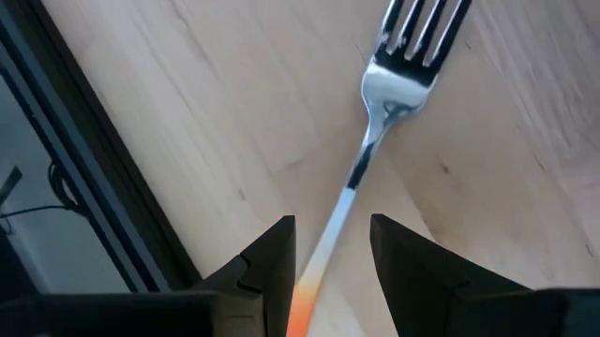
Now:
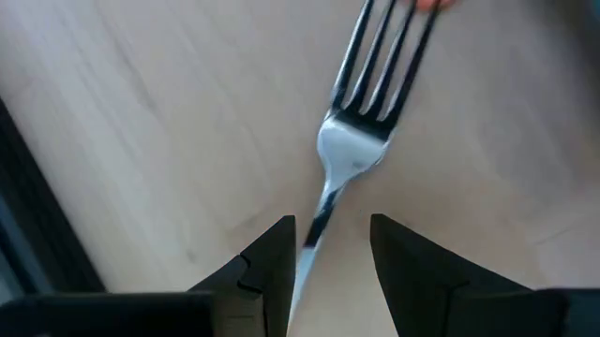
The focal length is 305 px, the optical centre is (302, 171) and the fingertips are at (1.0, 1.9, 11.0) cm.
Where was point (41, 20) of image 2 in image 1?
out of view
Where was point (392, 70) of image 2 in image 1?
[440, 11]
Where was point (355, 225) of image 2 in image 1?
[394, 170]
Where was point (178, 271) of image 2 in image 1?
[231, 207]
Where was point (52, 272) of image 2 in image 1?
[129, 209]
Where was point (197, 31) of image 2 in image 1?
out of view
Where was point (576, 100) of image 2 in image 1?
out of view
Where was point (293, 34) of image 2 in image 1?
out of view
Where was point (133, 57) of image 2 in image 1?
[186, 11]
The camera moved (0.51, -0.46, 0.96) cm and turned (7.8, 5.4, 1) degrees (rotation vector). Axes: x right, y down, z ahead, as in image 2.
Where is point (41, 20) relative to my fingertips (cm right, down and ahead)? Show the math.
Match in image 1: out of view, so can't triangulate
Depth by eye ≈ 12.5 cm
Right of the camera ≈ -10.8 cm
Down from the camera ≈ -6.3 cm
From the fingertips = (right, down, depth) - fingertips = (-10.8, -6.3, 12.5) - (1.0, 1.9, 11.0) = (-11.8, -8.2, 1.5) cm
Between the fingers? no
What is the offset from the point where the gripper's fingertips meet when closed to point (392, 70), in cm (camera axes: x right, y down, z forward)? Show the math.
Match in image 1: (440, 11)
Lens distortion: small
Corrected for the turn = (440, 11) rotated by (-7.8, -5.4, -1) degrees = (398, 63)
Parallax in y = 63 - 70 = -7 px, too small to triangulate
Depth by eye ≈ 10.2 cm
Right of the camera = (x - centre x) · depth / focal length = (392 - 302) · 10.2 / 305 = 3.0 cm
Down from the camera = (y - centre y) · depth / focal length = (70 - 171) · 10.2 / 305 = -3.4 cm
From the fingertips = (right, down, depth) - fingertips = (3.0, -3.4, 10.2) - (1.0, 1.9, 11.0) = (2.0, -5.3, -0.8) cm
Between the fingers? no
